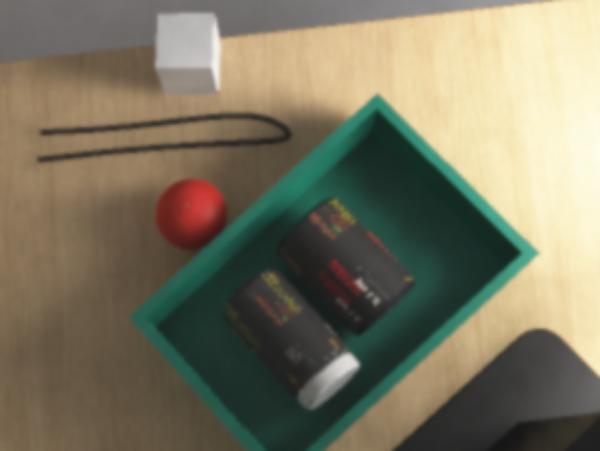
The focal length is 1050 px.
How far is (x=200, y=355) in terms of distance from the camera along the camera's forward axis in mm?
980

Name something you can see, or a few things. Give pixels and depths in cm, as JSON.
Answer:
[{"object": "can", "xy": [344, 266], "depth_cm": 92.4}, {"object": "jar", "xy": [290, 338], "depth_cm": 91.1}, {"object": "block", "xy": [187, 53], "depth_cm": 96.7}]

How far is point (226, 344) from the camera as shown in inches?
38.67

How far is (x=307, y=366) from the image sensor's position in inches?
35.58

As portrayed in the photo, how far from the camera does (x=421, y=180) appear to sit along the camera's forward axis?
1.01 meters

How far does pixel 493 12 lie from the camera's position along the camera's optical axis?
3.465ft

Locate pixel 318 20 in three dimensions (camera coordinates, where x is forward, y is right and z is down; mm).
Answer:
(1907, 31, -365)

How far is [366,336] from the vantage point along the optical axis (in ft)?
3.23

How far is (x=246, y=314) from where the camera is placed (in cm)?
92.4

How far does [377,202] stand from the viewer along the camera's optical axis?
1012 millimetres

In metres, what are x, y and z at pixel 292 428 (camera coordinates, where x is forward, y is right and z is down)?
(0.967, -0.007, 0.187)
